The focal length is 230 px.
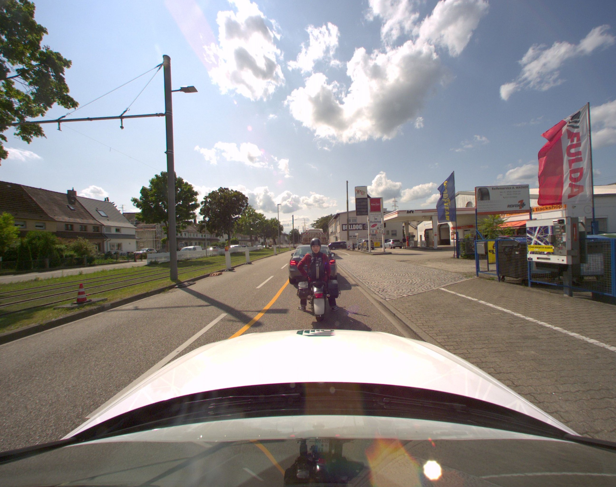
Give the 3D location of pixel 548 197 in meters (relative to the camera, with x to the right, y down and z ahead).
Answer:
(9.30, -1.73, 9.07)

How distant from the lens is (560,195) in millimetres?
8900

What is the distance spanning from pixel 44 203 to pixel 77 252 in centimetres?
1532

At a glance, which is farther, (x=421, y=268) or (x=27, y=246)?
(x=27, y=246)

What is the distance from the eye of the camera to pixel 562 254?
201 inches

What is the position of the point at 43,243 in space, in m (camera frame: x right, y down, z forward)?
(-25.60, 0.12, 21.92)

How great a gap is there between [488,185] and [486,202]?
0.56 meters

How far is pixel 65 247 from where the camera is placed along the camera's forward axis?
23542 mm

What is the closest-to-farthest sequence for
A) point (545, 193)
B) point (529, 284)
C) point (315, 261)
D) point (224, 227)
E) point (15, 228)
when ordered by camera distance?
point (315, 261)
point (529, 284)
point (545, 193)
point (15, 228)
point (224, 227)

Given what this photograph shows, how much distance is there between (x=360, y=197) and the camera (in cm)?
2546

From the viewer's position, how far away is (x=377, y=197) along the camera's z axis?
25.5 metres

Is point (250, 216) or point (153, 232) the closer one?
point (153, 232)

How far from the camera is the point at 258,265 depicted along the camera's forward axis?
1647 centimetres

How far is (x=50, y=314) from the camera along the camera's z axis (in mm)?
5398

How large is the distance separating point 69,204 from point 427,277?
161 ft

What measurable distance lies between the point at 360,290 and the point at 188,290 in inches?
244

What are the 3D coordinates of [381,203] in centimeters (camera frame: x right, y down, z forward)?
(769, -423, 2551)

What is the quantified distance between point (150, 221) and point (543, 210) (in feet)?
129

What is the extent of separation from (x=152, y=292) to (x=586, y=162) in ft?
53.0

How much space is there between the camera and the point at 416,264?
43.3ft

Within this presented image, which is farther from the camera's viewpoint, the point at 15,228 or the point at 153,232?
the point at 153,232

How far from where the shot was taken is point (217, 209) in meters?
39.7

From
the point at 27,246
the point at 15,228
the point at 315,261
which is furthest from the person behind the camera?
the point at 15,228
